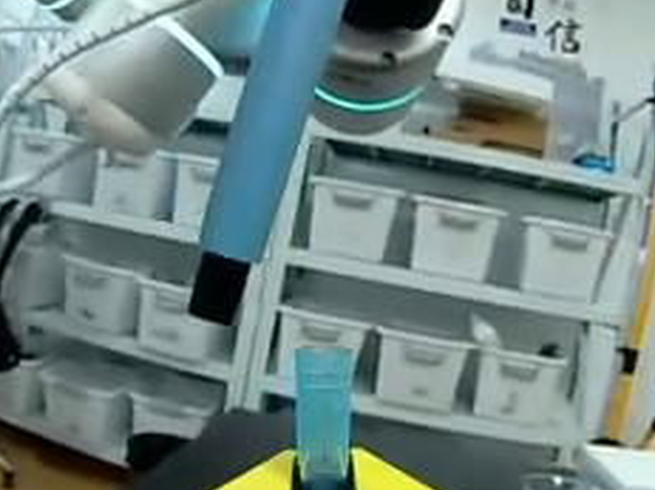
How much distance separates the camera from the white box at (457, 236)? No need to be exact.
=> 1.8 m
check: width of the white box at (457, 236) < 0.16 m? Yes or no?
=> No
